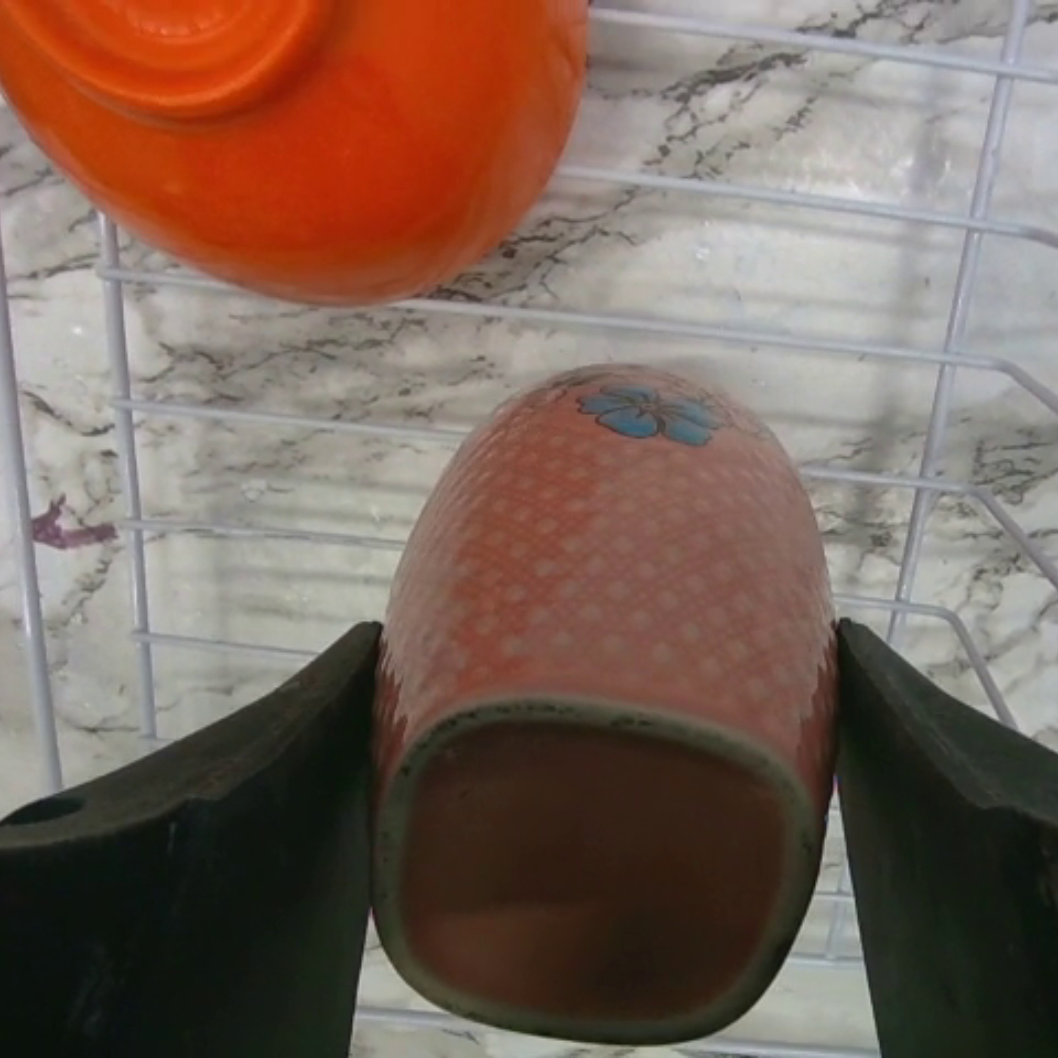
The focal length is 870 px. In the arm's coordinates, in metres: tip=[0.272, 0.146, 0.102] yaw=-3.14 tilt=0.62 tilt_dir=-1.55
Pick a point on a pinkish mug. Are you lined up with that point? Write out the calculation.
Pinkish mug: at (609, 642)
Spot straight below the gripper: (623, 648)
Error right in the image ~ 0.001 m
Error up in the image ~ 0.020 m
Image right, in the arm's axes = (cos(yaw), sin(yaw)) = (cos(-3.14), sin(-3.14)) = (-1.000, -0.002)
Image up, in the arm's axes = (-sin(yaw), cos(yaw)) = (0.002, -1.000)
Move = error right * image right + error up * image up = 0.001 * (-1.000, -0.002) + 0.020 * (0.002, -1.000) = (-0.001, -0.020) m
Goal = tip + move = (0.272, 0.146) + (-0.001, -0.020) = (0.271, 0.126) m
Distance to move = sqrt((-0.001)**2 + (-0.020)**2) = 0.02002 m
Lined up (within 0.02 m)? 0.02002 >= 0.02, so no
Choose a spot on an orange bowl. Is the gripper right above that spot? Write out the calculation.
Orange bowl: at (300, 113)
Spot straight below the gripper: (623, 648)
Error right in the image ~ -0.049 m
Error up in the image ~ 0.087 m
Image right, in the arm's axes = (cos(yaw), sin(yaw)) = (cos(-3.14), sin(-3.14)) = (-1.000, -0.002)
Image up, in the arm's axes = (-sin(yaw), cos(yaw)) = (0.002, -1.000)
Move = error right * image right + error up * image up = -0.049 * (-1.000, -0.002) + 0.087 * (0.002, -1.000) = (0.049, -0.087) m
Goal = tip + move = (0.272, 0.146) + (0.049, -0.087) = (0.321, 0.059) m
Distance to move = sqrt(0.049**2 + (-0.087)**2) = 0.100 m
Lined up (within 0.02 m)? 0.100 >= 0.02, so no
